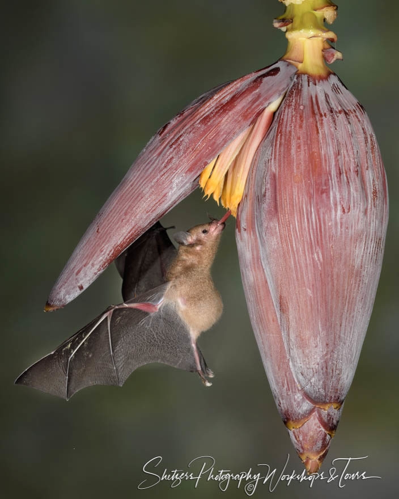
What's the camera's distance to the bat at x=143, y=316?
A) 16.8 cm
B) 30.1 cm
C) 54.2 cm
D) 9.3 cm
C)

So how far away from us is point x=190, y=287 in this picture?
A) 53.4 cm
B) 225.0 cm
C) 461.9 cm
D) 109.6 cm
A)

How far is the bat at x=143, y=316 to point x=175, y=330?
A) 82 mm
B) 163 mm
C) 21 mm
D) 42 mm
C)

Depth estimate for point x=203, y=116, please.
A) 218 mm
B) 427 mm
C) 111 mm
B)

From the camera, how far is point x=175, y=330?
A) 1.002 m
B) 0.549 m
B)

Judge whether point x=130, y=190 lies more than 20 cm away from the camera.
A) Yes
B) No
A)

